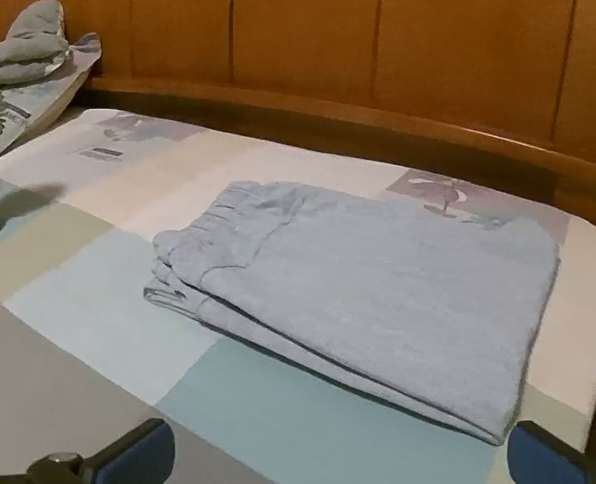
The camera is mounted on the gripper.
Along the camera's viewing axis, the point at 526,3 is 0.55 m out.
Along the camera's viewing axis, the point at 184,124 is 0.89 m out.
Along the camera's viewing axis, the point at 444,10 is 0.61 m out.
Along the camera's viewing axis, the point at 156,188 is 0.67 m out.
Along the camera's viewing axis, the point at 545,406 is 0.35 m out.
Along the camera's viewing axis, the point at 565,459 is 0.09 m out.
